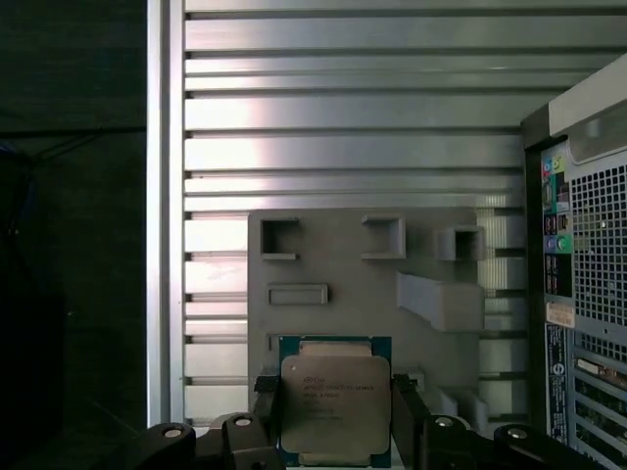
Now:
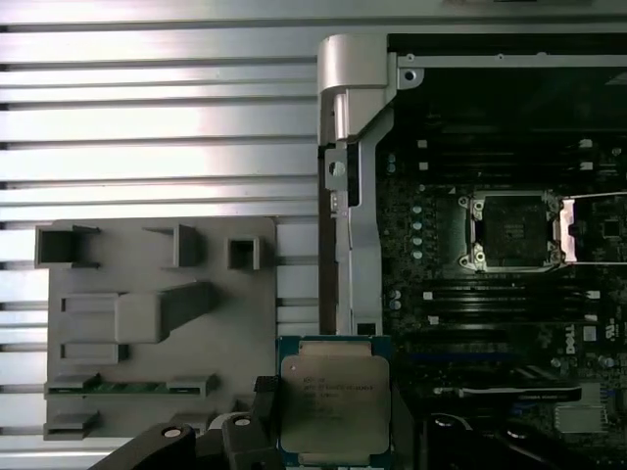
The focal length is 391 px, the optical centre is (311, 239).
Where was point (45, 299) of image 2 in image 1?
[244, 290]
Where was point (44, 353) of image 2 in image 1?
[240, 345]
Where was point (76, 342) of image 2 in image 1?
[282, 334]
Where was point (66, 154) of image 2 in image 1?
[261, 141]
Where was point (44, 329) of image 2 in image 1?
[241, 320]
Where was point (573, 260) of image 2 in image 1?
out of view
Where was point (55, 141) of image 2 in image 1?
[250, 128]
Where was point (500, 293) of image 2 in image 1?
out of view
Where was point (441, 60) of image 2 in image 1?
out of view
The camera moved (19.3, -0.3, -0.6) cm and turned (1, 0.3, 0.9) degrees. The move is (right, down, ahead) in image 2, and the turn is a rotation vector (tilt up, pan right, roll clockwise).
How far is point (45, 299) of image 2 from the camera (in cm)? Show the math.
Same point in image 1: (244, 290)
Lens distortion: small
Without the rotation = (244, 290) rotated by (-1, -0.3, -0.9) degrees = (243, 298)
Disparity in x = 243 - 45 = 198 px
Pixels from centre = 243 - 311 = -68 px
Depth = (focal length × move right - pixels from centre × move ahead) / disparity = (391 × 19.3 - (-68) × (-0.6)) / 198 = (7546.3 - 40.8) / 198 = 7505.5 / 198 = 37.9 cm
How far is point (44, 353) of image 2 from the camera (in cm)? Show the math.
Same point in image 1: (240, 345)
Lens distortion: small
Without the rotation = (240, 345) rotated by (-1, -0.3, -0.9) degrees = (239, 354)
Disparity in x = 239 - 44 = 195 px
Pixels from centre = 239 - 311 = -72 px
Depth = (focal length × move right - pixels from centre × move ahead) / disparity = (391 × 19.3 - (-72) × (-0.6)) / 195 = (7546.3 - 43.2) / 195 = 7503.1 / 195 = 38.5 cm
